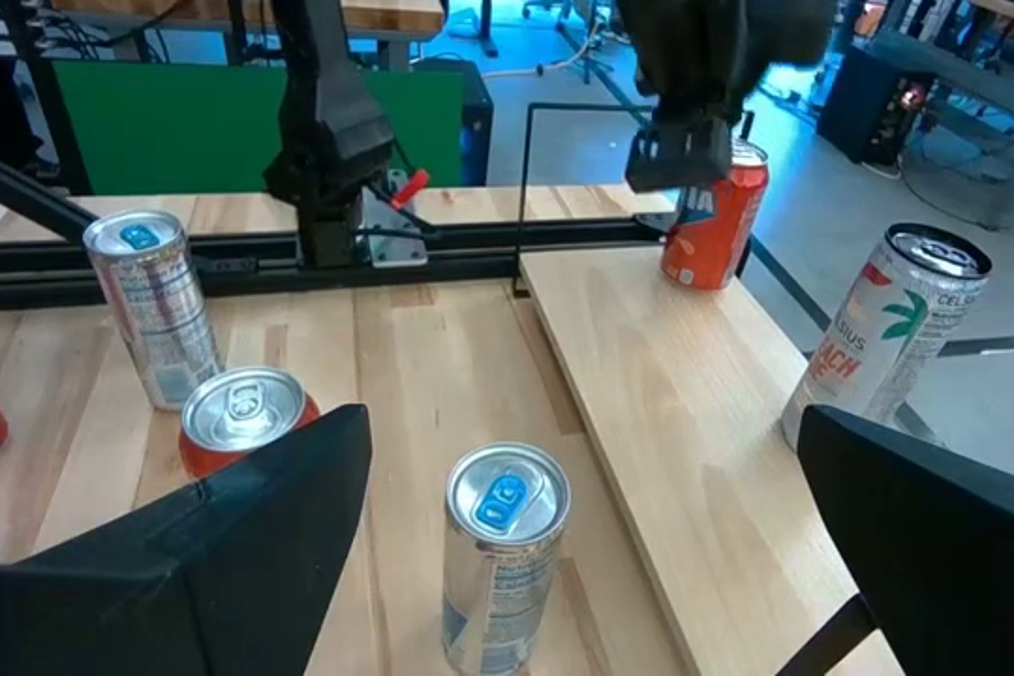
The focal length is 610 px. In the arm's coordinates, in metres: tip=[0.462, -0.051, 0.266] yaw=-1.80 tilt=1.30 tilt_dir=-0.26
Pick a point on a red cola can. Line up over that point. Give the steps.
Red cola can: at (720, 207)
Where the gripper would land: below the picture
Gap right in the picture ~ 0.143 m
Gap up in the picture ~ 0.374 m
Picture right, in the arm's axes = (cos(yaw), sin(yaw)) = (cos(-1.80), sin(-1.80)) = (-0.227, -0.974)
Picture up, in the arm's axes = (-sin(yaw), cos(yaw)) = (0.974, -0.227)
Move = gap right * picture right + gap up * picture up = 0.143 * (-0.227, -0.974) + 0.374 * (0.974, -0.227) = (0.332, -0.224) m
Target = tip + move = (0.462, -0.051) + (0.332, -0.224) = (0.794, -0.275) m
Distance to move = sqrt(0.332**2 + (-0.224)**2) = 0.400 m
Already lined up (within 0.02 m)? 0.400 >= 0.02, so no
